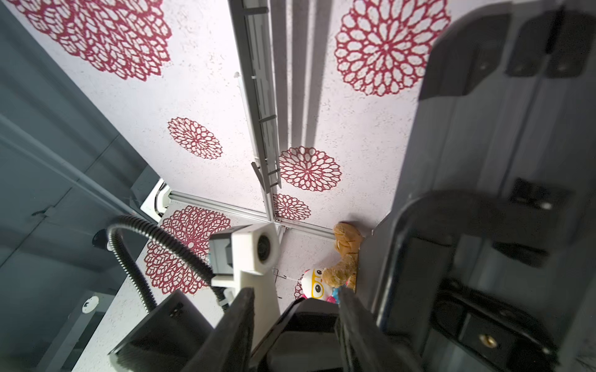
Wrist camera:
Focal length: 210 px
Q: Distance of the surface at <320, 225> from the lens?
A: About 932 mm.
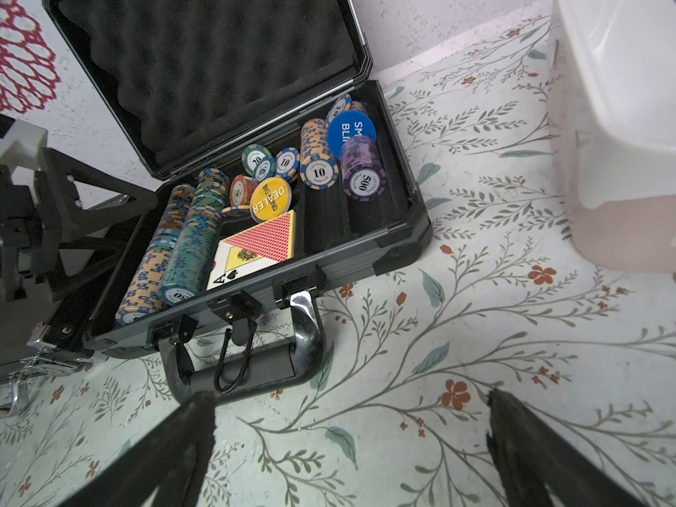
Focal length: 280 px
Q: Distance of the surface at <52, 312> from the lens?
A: About 299 mm.
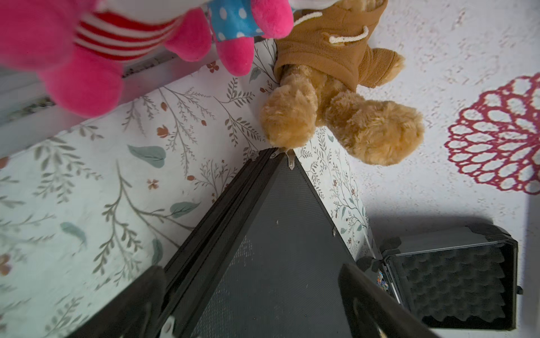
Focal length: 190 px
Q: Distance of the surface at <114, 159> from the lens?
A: About 163 mm.
